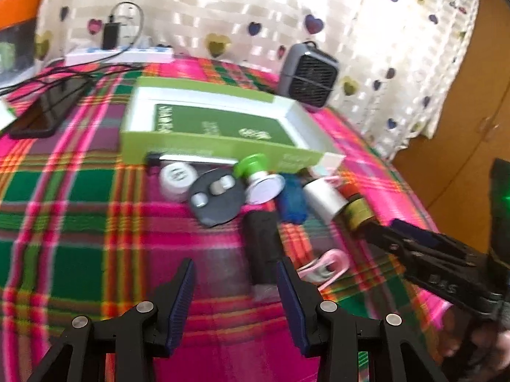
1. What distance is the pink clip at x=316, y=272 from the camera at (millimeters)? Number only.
151
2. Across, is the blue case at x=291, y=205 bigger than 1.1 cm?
yes
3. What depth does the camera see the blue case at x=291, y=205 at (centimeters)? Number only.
18.8
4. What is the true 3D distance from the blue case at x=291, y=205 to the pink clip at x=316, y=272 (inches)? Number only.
2.4
